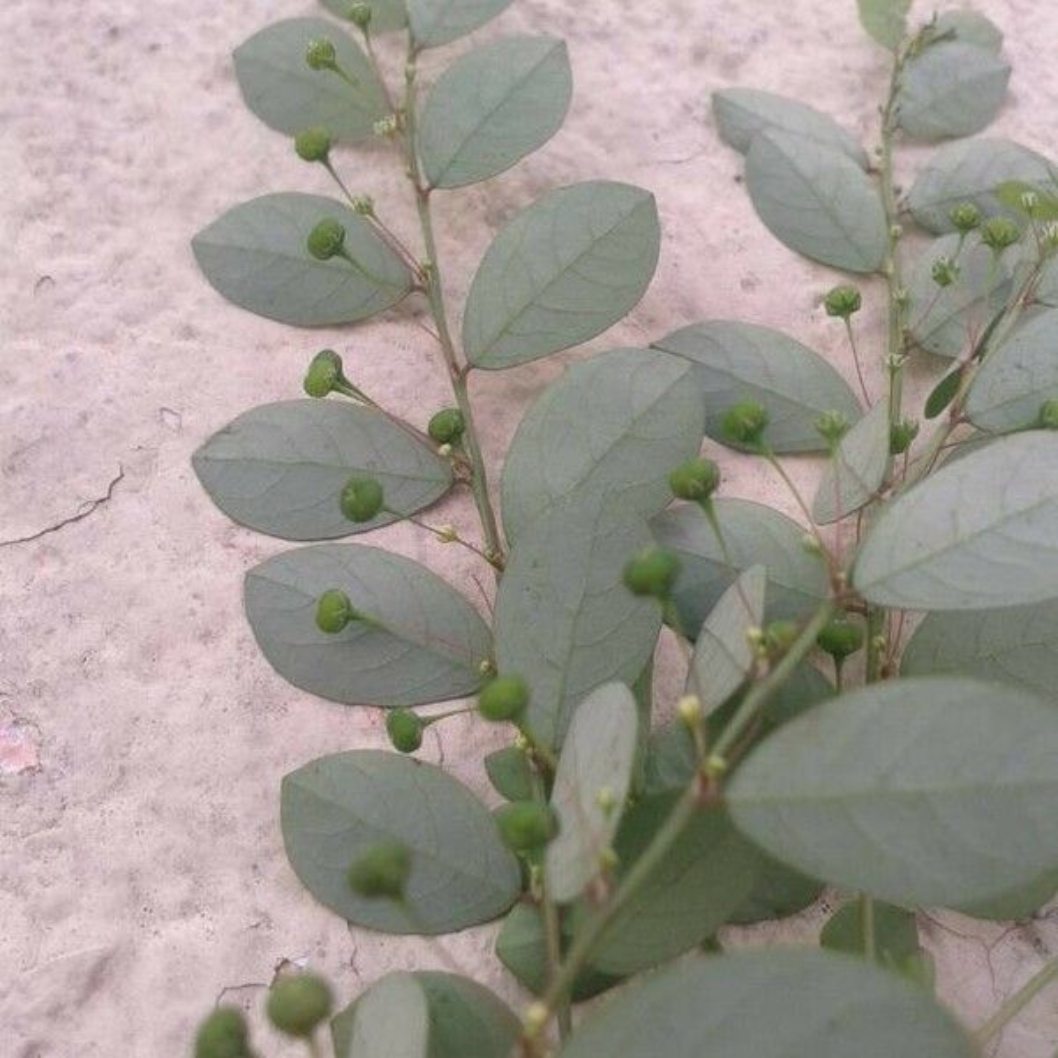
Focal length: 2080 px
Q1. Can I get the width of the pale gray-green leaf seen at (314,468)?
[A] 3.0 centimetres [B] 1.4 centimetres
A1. [B] 1.4 centimetres

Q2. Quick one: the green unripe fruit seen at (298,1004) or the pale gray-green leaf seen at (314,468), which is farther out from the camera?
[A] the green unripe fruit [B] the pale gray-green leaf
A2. [B] the pale gray-green leaf

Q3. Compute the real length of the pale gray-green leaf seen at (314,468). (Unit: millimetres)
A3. 25 millimetres.

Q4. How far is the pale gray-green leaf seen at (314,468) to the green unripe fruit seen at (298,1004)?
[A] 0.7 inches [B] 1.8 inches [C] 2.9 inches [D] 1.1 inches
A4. [C] 2.9 inches

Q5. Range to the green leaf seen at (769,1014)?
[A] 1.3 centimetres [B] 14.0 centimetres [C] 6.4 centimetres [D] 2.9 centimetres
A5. [B] 14.0 centimetres

